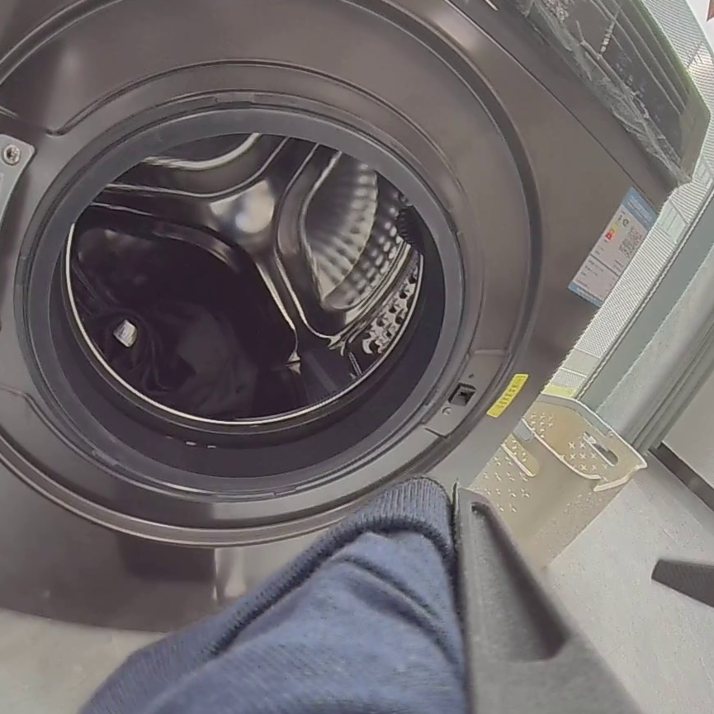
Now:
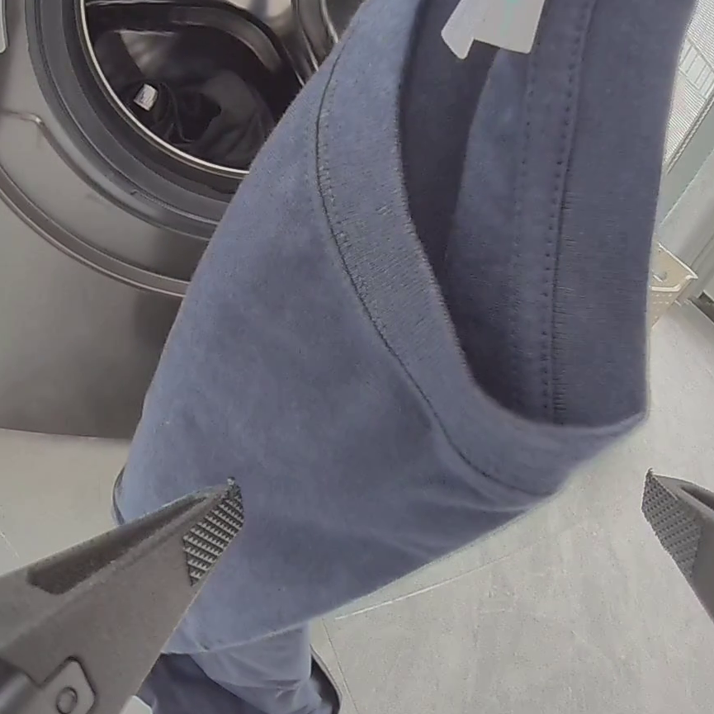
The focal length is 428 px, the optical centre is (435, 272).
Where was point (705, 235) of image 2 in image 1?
[661, 395]
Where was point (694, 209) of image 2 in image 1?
[651, 369]
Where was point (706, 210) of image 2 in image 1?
[662, 371]
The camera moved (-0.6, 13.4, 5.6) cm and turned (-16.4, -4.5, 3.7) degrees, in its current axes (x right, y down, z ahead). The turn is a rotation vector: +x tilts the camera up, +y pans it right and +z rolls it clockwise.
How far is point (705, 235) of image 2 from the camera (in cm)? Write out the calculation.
In image 1: (661, 395)
Lens distortion: too large to triangulate
Depth by eye ≈ 172.3 cm
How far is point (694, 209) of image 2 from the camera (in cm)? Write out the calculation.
In image 1: (651, 369)
Lens distortion: too large to triangulate
Depth by eye ≈ 164.3 cm
